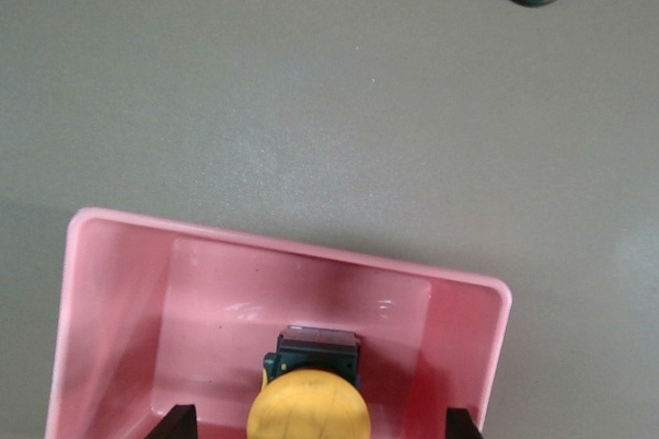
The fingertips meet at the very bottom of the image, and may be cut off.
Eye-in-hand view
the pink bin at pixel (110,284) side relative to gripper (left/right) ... left
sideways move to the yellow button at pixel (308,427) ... left 3 mm
